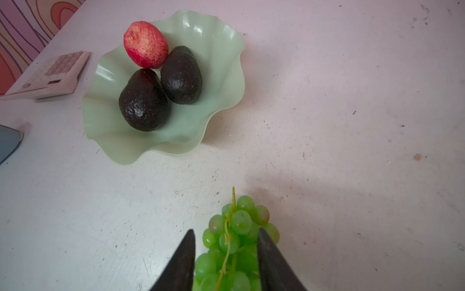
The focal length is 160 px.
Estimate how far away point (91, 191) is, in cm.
24.2
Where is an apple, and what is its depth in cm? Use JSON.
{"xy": [146, 44], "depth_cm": 23.1}
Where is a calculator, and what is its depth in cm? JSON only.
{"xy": [54, 80], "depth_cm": 33.7}
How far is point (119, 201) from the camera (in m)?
0.226
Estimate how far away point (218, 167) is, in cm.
21.3
